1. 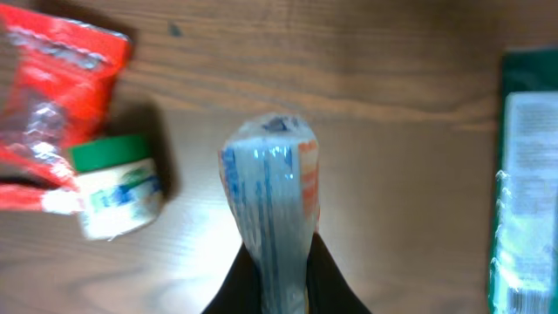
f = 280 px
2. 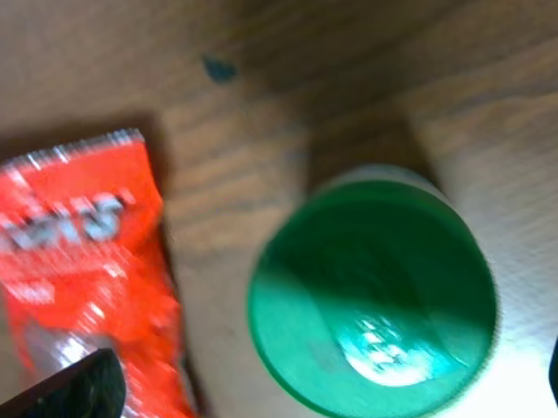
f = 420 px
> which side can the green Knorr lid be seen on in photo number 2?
Right.
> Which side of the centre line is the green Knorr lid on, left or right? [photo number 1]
Left.
